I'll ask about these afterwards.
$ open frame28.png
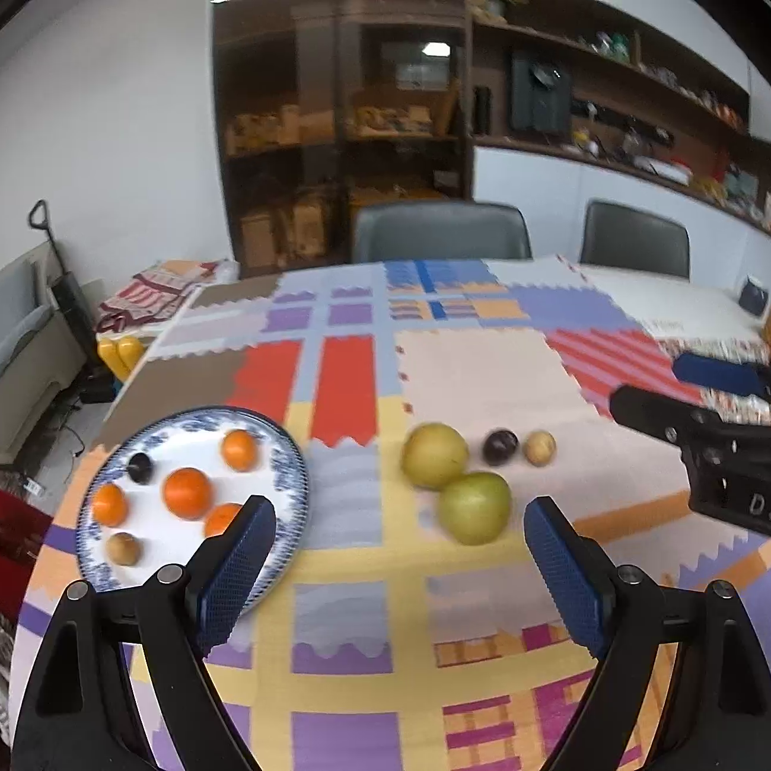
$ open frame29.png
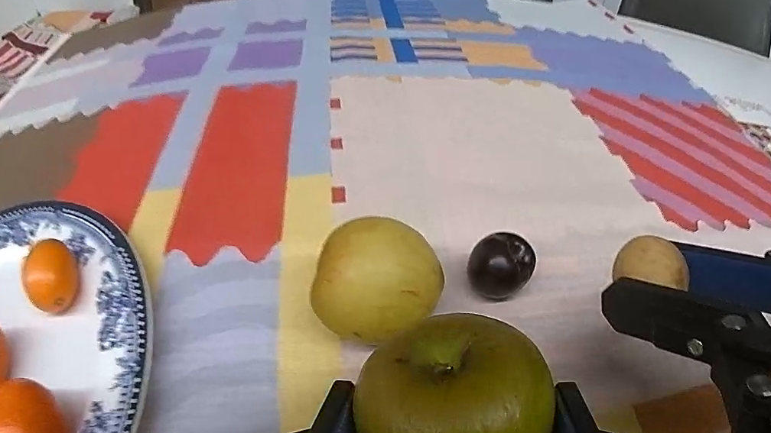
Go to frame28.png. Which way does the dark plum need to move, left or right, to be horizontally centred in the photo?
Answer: right
